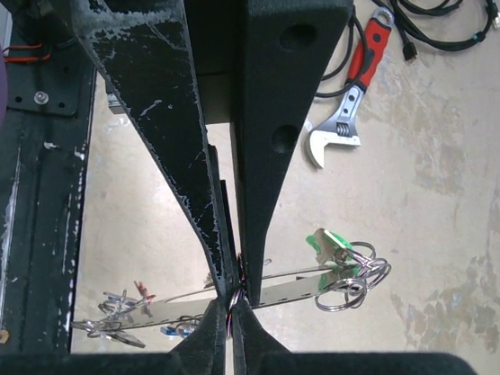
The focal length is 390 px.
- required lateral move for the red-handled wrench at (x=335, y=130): Right
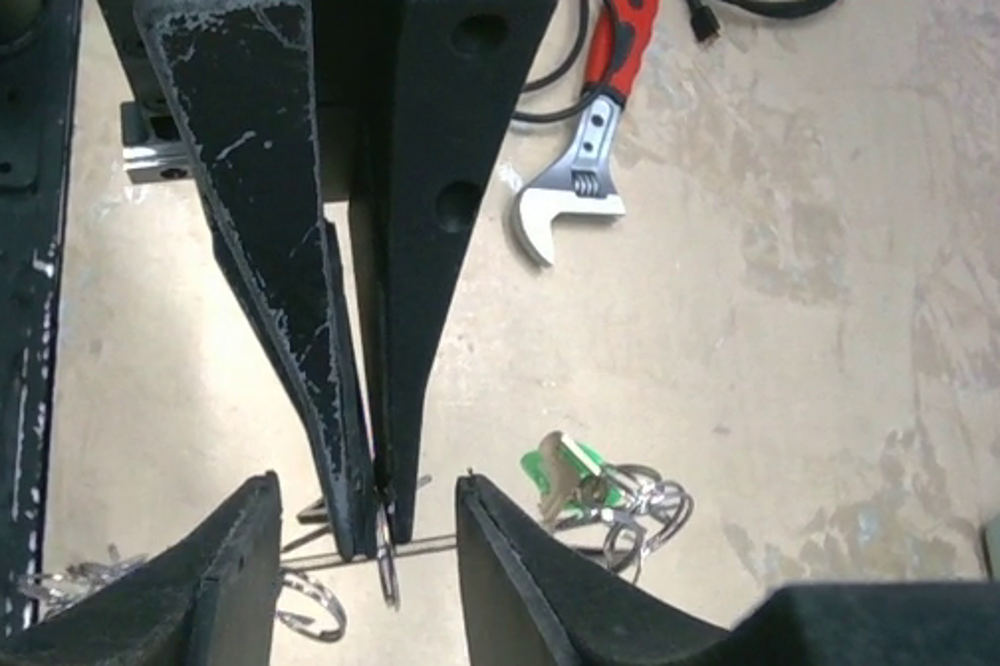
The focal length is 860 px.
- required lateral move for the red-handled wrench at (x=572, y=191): Right
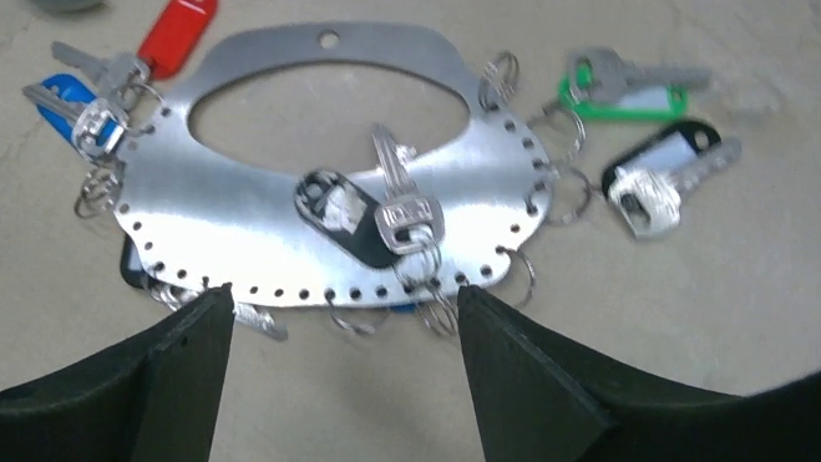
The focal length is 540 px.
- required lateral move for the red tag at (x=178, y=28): Left
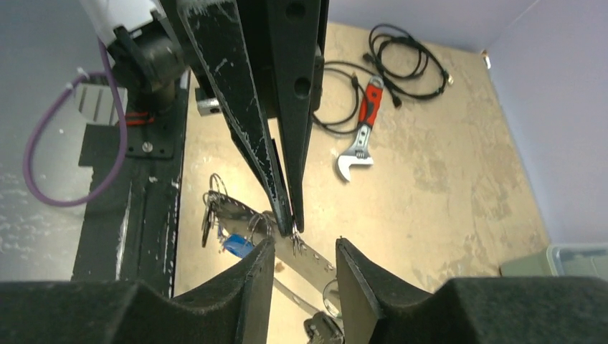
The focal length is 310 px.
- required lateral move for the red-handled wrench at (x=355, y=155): Right
